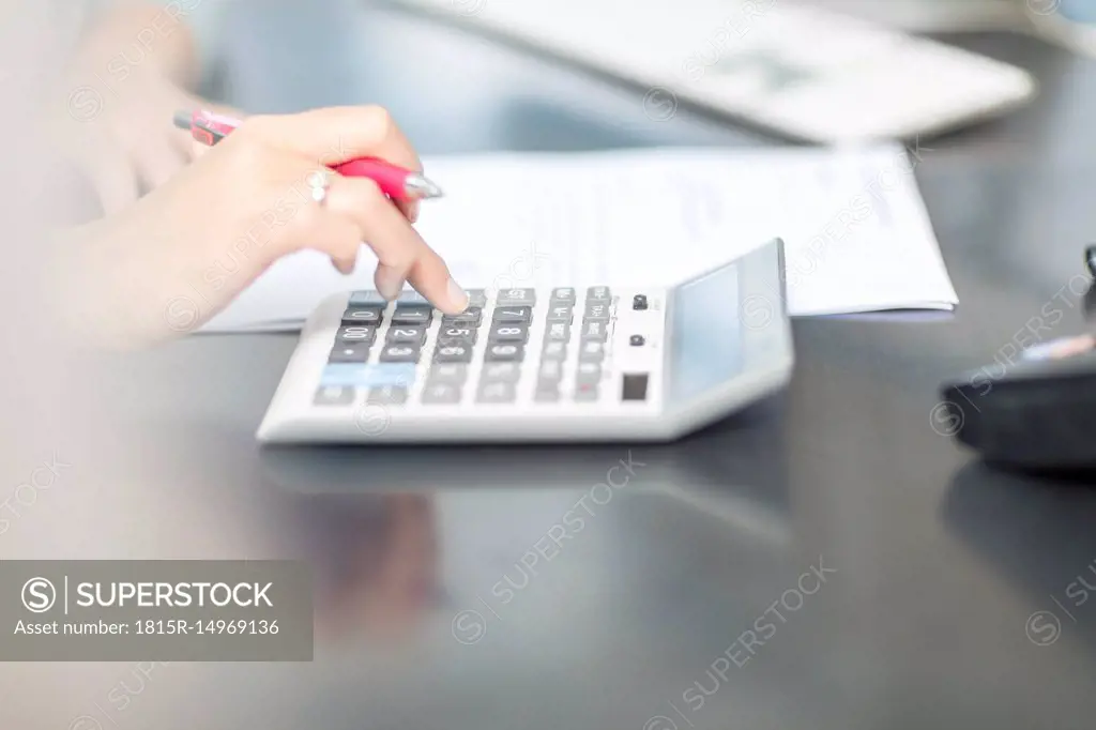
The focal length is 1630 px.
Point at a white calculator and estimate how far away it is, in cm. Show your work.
Position in the image: (538, 362)
Edges: (275, 397), (788, 335)
Size in the image = sqrt((788 - 275)**2 + (397 - 335)**2) = 517 px
Physical size ~ 16.7 cm
Distance = focal length * physical size / size in the image = 1630 * 16.7 / 517 = 52.7 cm
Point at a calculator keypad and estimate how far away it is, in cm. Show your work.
Position in the image: (474, 349)
Edges: (330, 359), (642, 338)
Size in the image = sqrt((642 - 330)**2 + (359 - 338)**2) = 313 px
Physical size ~ 10.3 cm
Distance = focal length * physical size / size in the image = 1630 * 10.3 / 313 = 53.6 cm
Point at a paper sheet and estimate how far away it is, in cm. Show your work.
Position in the image: (654, 227)
Edges: (211, 325), (923, 211)
Size in the image = sqrt((923 - 211)**2 + (325 - 211)**2) = 721 px
Physical size ~ 28.9 cm
Distance = focal length * physical size / size in the image = 1630 * 28.9 / 721 = 65.3 cm
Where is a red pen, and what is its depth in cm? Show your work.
Position in the image: (354, 168)
Edges: (174, 118), (440, 192)
Size in the image = sqrt((440 - 174)**2 + (192 - 118)**2) = 276 px
Physical size ~ 9.8 cm
Distance = focal length * physical size / size in the image = 1630 * 9.8 / 276 = 57.9 cm
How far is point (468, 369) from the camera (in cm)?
52.7
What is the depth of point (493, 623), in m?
0.455
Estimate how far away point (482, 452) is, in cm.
51.3
